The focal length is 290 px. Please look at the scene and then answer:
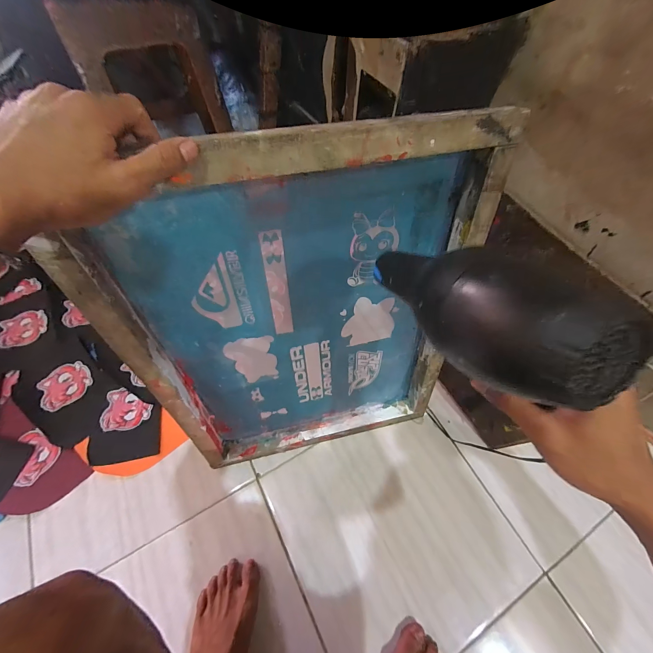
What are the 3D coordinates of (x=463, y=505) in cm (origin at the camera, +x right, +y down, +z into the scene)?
(27.4, 35.7, 57.7)

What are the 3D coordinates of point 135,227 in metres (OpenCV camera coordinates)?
(-0.184, -0.095, 0.280)

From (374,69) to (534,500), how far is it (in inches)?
35.36

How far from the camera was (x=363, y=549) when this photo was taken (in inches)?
20.87

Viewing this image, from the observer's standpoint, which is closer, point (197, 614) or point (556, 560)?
point (197, 614)

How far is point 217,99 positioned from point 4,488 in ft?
3.234

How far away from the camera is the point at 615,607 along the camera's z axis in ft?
1.672

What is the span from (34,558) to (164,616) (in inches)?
10.00

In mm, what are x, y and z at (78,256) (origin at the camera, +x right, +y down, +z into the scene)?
(-217, -61, 253)

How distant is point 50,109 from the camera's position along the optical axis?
0.586 feet

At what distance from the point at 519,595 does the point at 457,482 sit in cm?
18.5

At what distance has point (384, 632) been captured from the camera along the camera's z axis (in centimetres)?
48.2

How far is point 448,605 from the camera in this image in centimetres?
50.5

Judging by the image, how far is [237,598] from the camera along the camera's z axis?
0.476 metres

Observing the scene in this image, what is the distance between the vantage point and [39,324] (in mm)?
707

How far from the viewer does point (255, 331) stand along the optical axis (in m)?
0.412

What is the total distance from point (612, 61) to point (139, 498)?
1102mm

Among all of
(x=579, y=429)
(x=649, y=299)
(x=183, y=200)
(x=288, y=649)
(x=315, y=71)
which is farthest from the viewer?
(x=315, y=71)

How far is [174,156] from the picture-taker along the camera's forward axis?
213 mm

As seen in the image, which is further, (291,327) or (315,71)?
(315,71)

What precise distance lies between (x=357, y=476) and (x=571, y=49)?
2.793ft

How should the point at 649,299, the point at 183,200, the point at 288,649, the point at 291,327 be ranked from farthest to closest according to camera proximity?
1. the point at 649,299
2. the point at 288,649
3. the point at 291,327
4. the point at 183,200

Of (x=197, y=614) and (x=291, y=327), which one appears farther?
(x=197, y=614)
